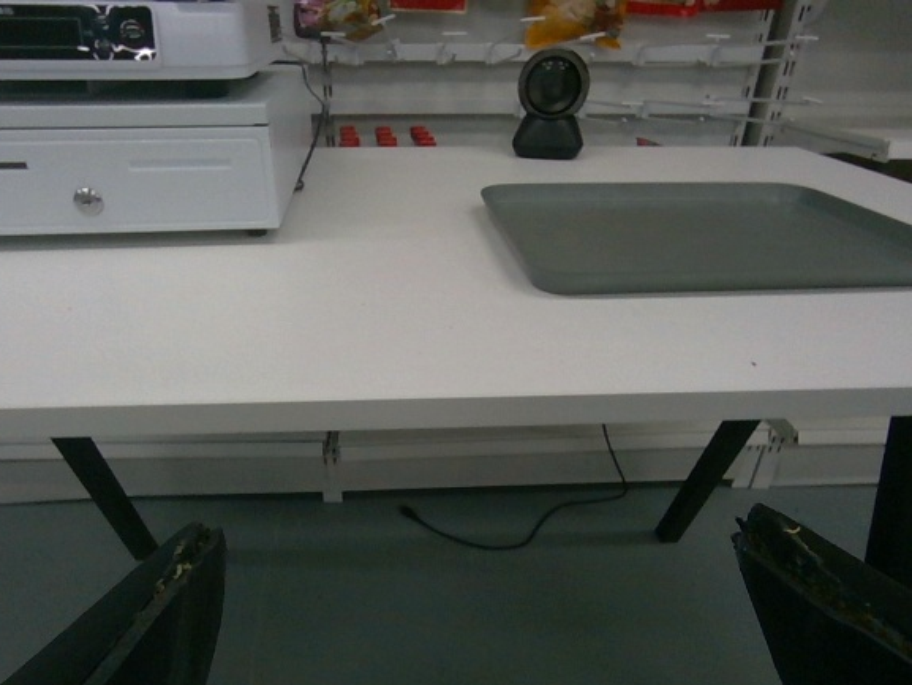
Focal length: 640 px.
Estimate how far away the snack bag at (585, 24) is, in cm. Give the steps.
True size ≈ 17.9 cm
Endpoints: (530, 24), (621, 24)
Size in pixels = 621 − 530 = 91 px
Depth = focal length × true size / size in pixels = 640 × 17.9 / 91 = 125.9 cm
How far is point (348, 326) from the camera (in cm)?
41.6
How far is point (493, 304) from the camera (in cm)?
44.6
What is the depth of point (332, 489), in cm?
137.2
